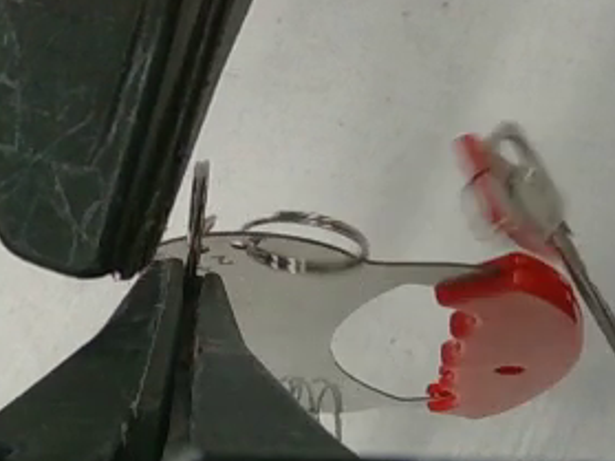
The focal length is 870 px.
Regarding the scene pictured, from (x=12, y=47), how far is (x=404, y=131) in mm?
284

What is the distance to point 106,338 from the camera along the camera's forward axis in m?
0.11

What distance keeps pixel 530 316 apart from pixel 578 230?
150mm

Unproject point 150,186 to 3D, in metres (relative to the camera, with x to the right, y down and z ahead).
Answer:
(-0.021, -0.006, 0.114)

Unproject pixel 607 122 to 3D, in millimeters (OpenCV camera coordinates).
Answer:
(113, -41, 340)

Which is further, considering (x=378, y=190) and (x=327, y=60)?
(x=327, y=60)

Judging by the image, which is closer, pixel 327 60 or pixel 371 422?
pixel 371 422

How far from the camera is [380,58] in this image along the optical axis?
1.278 ft

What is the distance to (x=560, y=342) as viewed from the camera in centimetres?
20.2

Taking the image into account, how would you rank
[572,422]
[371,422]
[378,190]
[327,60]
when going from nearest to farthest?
[572,422], [371,422], [378,190], [327,60]

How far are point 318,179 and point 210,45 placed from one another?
10.53 inches

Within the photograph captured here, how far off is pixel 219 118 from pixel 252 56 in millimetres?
35

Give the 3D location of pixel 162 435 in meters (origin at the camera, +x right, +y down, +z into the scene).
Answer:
(-0.013, 0.019, 0.079)

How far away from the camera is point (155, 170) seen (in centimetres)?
11.3

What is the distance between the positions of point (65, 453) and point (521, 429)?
0.27m

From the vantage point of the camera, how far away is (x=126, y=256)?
115 millimetres

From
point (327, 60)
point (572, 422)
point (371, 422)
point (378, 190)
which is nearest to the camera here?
point (572, 422)

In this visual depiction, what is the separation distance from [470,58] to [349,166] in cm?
6.8

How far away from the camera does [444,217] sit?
354 mm

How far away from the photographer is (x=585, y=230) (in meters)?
0.33

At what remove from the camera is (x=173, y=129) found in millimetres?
114

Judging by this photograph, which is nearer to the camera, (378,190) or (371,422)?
(371,422)

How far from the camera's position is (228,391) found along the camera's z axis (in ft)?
0.30
